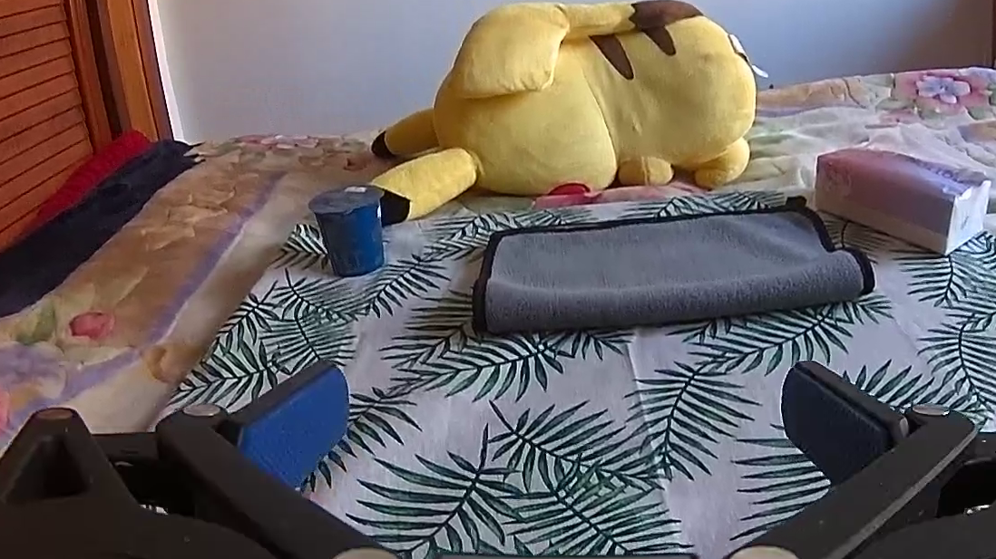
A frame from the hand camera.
- After turning this image a quarter turn clockwise, is the blue cup above or below the tissue pack?
A) above
B) below
- A
- Suppose the picture is drawn on a screen starting at its bottom row. Which shows up first, the yellow plush toy or the blue cup?
A) the blue cup
B) the yellow plush toy
- A
- For someone facing the camera, would it be right to tell them the yellow plush toy is on their right compared to the blue cup?
A) no
B) yes
- A
